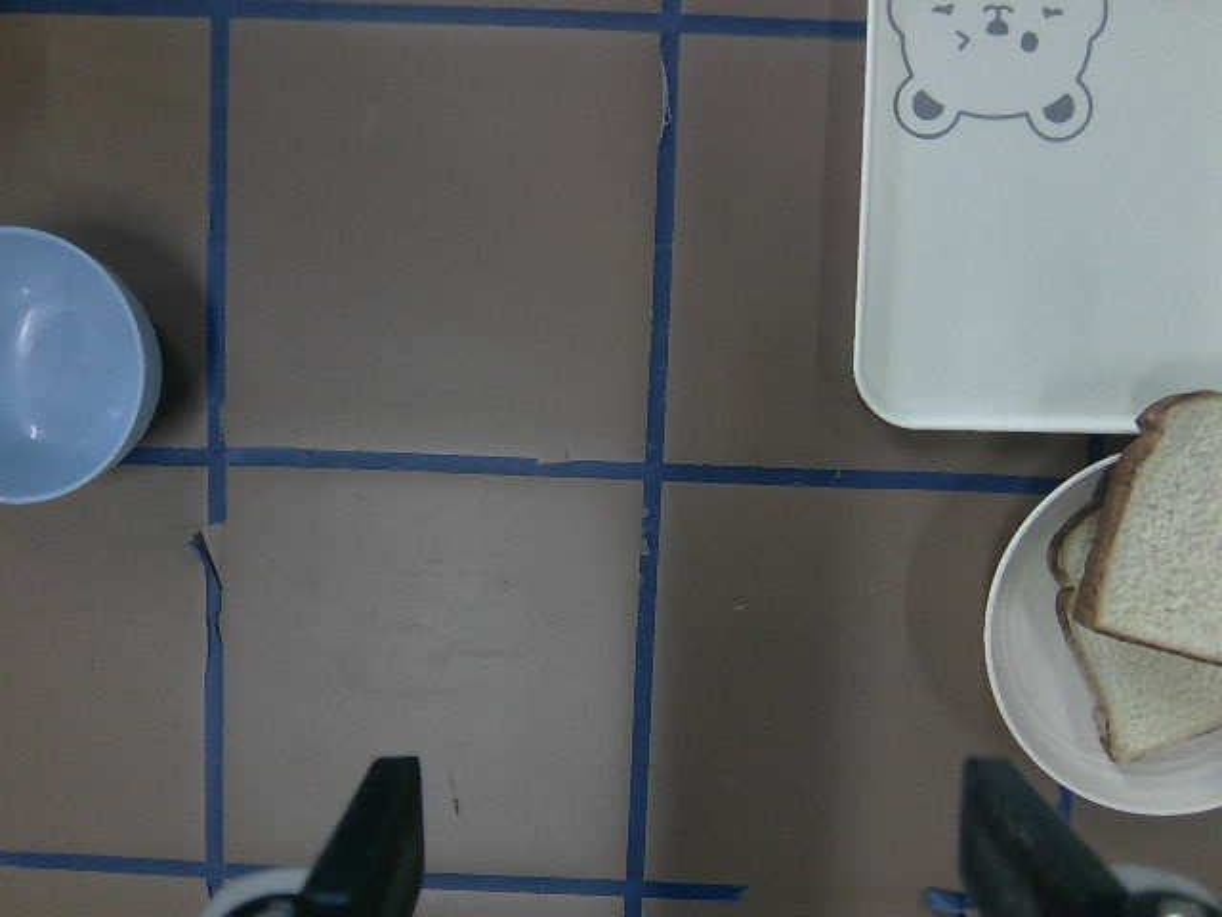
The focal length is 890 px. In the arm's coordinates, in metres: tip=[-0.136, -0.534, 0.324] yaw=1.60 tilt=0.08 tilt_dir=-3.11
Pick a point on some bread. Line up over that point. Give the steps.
Bread: pixel (1152, 581)
Going straight down, the gripper lands at: (644, 548)
Error right in the picture: about 0.253 m
Error up in the picture: about -0.016 m
Picture right, in the arm's axes = (cos(yaw), sin(yaw)) = (cos(1.60), sin(1.60)) = (-0.029, 1.000)
Picture up, in the arm's axes = (-sin(yaw), cos(yaw)) = (-1.000, -0.029)
Move = error right * picture right + error up * picture up = 0.253 * (-0.029, 1.000) + (-0.016) * (-1.000, -0.029) = (0.009, 0.253) m
Target = tip + move = (-0.136, -0.534) + (0.009, 0.253) = (-0.127, -0.281) m
Length of the move = sqrt(0.009^2 + 0.253^2) = 0.253 m
Already lined up (within 0.02 m)? 0.253 >= 0.02, so no
